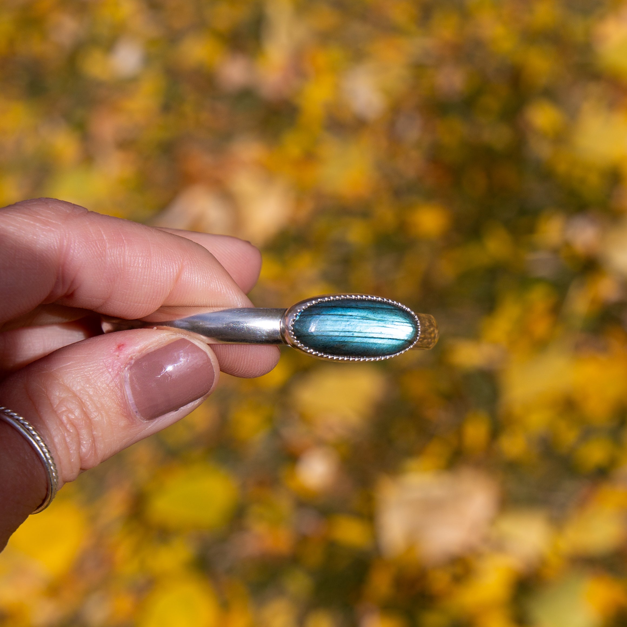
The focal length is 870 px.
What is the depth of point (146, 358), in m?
0.149
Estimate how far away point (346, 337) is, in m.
0.145
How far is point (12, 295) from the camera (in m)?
0.144
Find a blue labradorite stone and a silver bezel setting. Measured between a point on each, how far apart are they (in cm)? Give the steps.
Blue labradorite stone: pixel (356, 328), depth ≈ 14.5 cm
Silver bezel setting: pixel (321, 299), depth ≈ 14.8 cm
Offset across the image ≈ 0.8 cm
Depth offset = 14.8 - 14.5 = 0.3 cm
Total distance = √(offset across the image² + depth offset²) = √(0.8² + 0.3²) = 0.9 cm
